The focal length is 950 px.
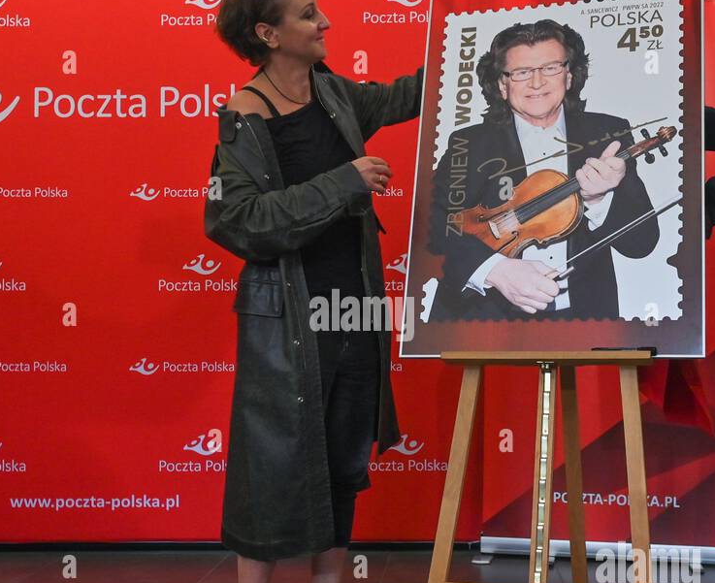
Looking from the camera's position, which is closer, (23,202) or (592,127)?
(592,127)

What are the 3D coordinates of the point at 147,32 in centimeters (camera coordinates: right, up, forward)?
(-89, 110, 415)

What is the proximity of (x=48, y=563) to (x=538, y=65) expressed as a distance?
2847 millimetres

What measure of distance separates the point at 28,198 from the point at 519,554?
257 cm

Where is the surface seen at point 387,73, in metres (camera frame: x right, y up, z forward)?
(0.13, 0.92, 4.11)

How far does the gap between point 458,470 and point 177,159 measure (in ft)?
7.77

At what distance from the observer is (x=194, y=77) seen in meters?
4.14

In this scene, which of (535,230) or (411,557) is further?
(411,557)

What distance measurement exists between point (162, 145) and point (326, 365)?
2.04 meters

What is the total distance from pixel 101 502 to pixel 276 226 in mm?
2253

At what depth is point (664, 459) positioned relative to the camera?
3.79 meters

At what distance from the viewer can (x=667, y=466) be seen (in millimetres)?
3787

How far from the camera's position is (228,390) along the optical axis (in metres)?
4.07

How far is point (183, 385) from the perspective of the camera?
13.3 ft

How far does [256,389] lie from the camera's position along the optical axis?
237 centimetres

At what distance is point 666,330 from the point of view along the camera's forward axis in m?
2.18

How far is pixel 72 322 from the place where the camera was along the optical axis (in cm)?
408

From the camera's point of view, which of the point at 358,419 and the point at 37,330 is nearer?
the point at 358,419

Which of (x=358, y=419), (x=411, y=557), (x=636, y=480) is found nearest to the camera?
(x=636, y=480)

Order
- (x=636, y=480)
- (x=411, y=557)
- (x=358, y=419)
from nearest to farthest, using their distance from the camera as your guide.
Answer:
(x=636, y=480)
(x=358, y=419)
(x=411, y=557)

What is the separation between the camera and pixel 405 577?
3.61 metres

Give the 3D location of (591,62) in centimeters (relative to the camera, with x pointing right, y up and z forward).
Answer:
(59, 57, 244)

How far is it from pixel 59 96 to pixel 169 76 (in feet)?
1.58
